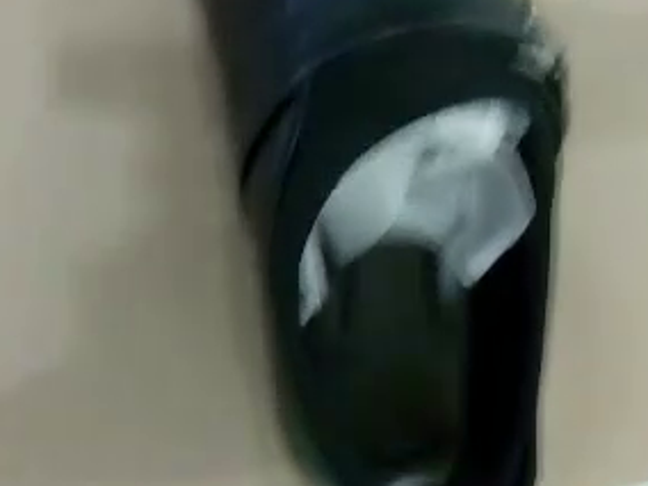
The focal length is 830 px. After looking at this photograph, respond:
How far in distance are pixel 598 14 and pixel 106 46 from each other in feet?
0.551

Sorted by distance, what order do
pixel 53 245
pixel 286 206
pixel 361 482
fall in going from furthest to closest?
1. pixel 53 245
2. pixel 361 482
3. pixel 286 206

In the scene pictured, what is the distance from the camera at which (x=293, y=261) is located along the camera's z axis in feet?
0.598

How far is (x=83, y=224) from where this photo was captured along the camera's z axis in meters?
0.248

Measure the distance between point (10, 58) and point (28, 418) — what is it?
0.381ft

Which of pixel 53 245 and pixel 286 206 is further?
pixel 53 245

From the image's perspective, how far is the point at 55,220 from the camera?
0.804ft

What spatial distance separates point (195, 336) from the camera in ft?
0.859

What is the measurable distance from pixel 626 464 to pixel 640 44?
0.161m

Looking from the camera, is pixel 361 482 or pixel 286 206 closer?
pixel 286 206

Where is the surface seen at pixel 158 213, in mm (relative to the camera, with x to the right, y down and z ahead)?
(-51, -10, 253)

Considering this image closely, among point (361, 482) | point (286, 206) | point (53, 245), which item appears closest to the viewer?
point (286, 206)

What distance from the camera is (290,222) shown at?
0.588 feet

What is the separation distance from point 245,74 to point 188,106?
0.205 feet

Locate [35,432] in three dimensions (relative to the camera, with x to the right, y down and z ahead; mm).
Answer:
(-94, 61, 254)

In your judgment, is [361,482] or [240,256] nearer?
[361,482]

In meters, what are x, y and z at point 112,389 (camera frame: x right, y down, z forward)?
(-0.068, 0.047, 0.258)

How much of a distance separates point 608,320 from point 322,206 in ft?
0.535

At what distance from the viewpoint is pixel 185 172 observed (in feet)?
0.829

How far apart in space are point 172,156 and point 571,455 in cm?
18.7

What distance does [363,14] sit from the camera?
0.567ft

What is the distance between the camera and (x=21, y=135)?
239 millimetres

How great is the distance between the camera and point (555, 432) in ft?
0.989
